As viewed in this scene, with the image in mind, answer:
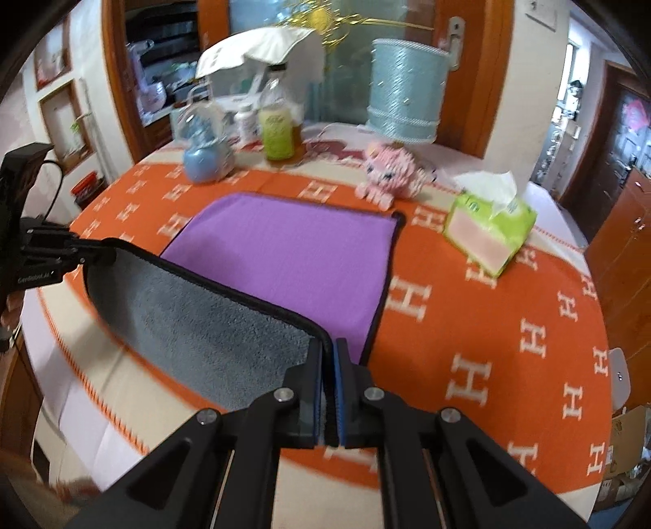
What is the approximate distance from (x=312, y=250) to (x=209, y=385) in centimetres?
18.5

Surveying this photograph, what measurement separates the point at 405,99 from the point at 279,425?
436 millimetres

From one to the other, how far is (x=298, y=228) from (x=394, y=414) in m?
0.271

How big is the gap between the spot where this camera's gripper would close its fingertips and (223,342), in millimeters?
77

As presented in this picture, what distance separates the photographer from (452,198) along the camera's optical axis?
37.4cm

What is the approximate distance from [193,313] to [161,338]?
1.66 inches

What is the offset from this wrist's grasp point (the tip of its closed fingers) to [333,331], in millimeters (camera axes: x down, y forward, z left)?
(10, 98, -5)

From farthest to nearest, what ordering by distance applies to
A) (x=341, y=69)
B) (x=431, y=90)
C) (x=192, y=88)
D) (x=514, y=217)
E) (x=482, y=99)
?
1. (x=192, y=88)
2. (x=341, y=69)
3. (x=482, y=99)
4. (x=431, y=90)
5. (x=514, y=217)

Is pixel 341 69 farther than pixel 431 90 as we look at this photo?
Yes

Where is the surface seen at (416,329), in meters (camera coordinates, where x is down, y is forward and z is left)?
(0.048, 0.232, -0.089)

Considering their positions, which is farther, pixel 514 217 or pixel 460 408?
pixel 514 217

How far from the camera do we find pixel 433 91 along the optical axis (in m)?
0.288

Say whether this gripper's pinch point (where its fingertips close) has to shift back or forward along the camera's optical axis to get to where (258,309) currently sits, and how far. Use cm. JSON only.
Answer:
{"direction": "forward", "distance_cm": 2.7}

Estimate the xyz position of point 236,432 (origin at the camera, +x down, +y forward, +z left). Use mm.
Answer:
(47, 63, 28)

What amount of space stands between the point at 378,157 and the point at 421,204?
0.337 ft

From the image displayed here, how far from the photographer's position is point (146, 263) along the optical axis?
18.0cm

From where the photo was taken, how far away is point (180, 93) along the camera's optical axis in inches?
43.43

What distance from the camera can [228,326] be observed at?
0.514 ft

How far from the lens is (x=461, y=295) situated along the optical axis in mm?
255

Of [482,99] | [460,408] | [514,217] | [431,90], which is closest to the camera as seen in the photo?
[460,408]

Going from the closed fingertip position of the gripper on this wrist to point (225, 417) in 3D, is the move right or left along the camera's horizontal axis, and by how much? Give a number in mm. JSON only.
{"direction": "left", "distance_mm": 35}

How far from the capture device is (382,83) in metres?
0.309

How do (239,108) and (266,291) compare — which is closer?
(266,291)

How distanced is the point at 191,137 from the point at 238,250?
10.19 inches

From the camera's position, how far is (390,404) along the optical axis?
0.072 meters

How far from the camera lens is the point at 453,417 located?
0.204ft

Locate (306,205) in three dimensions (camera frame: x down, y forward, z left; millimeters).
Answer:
(-105, 338, 28)
